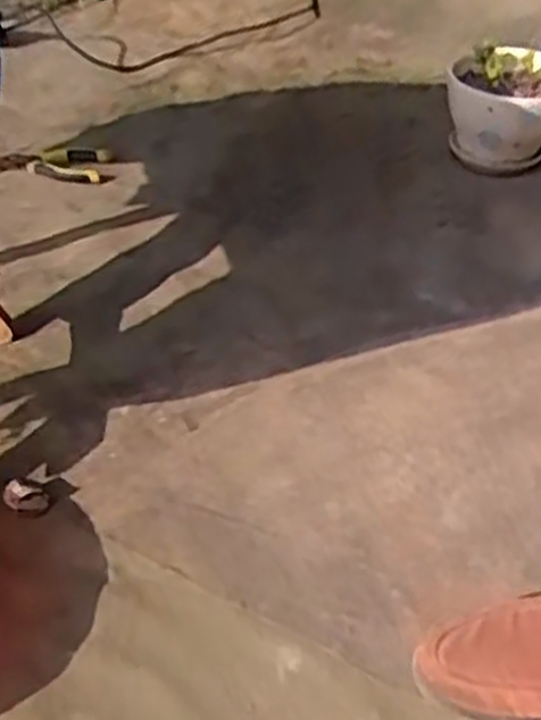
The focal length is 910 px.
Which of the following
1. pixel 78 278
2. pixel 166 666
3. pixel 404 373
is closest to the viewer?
pixel 166 666

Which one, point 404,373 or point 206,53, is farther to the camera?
point 206,53

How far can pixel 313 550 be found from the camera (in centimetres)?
80.1

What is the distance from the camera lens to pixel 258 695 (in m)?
0.68

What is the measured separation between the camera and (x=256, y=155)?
134.9 cm

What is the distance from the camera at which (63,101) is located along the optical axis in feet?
4.83

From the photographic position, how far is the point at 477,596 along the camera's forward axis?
2.470 ft

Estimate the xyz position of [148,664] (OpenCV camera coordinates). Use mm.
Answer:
(-96, 240, 697)

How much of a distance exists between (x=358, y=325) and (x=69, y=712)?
22.56 inches

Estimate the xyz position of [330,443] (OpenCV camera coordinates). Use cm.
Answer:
(5.9, 8.3, 90.1)

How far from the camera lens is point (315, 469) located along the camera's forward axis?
2.868 ft

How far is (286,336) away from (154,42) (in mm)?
877

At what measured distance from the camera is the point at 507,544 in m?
0.80

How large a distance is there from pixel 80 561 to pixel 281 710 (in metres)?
0.23

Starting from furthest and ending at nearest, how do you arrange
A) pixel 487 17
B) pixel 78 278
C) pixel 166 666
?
pixel 487 17
pixel 78 278
pixel 166 666

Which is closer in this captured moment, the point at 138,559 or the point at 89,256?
the point at 138,559

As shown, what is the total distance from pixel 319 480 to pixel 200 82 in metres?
0.91

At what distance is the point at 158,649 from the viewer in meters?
0.71

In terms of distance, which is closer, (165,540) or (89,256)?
(165,540)

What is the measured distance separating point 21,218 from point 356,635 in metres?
0.75

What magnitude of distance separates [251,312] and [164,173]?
34.5 centimetres

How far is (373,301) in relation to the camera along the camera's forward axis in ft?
3.67

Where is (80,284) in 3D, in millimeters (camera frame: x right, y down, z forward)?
(-228, -90, 1094)
